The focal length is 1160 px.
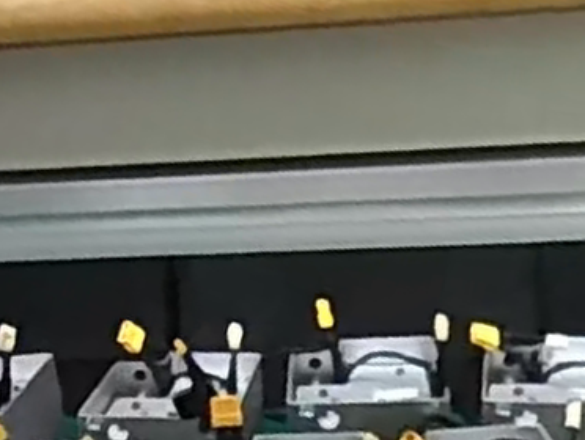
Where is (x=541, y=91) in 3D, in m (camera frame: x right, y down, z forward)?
(0.093, -0.048, 0.446)

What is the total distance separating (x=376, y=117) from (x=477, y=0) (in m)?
0.128

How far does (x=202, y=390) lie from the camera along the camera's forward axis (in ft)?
2.797

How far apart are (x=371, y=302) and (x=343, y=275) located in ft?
0.124

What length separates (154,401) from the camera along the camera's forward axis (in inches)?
38.08

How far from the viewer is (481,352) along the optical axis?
0.995 m

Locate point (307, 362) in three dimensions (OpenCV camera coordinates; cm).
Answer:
(1.3, 12.4, 100.5)

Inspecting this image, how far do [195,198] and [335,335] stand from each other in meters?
0.592

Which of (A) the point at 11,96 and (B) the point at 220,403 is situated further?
(B) the point at 220,403

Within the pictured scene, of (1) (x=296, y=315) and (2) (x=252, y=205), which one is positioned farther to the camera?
(1) (x=296, y=315)

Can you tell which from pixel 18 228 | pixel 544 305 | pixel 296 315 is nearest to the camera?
pixel 18 228

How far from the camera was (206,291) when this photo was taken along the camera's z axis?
1.089 metres

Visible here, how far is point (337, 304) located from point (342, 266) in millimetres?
33

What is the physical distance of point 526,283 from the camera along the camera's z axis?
110.8 cm

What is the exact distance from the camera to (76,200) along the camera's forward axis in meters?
0.419

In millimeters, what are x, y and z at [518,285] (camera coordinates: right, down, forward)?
(211, 62, 1105)

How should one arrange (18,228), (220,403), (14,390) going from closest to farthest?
1. (18,228)
2. (220,403)
3. (14,390)

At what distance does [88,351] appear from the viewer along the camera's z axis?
1039 mm

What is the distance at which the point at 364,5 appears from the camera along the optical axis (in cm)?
32.4

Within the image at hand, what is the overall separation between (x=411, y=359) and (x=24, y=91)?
25.47 inches

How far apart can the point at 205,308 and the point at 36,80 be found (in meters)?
0.684

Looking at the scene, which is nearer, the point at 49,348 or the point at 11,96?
the point at 11,96

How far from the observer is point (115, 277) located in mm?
1040
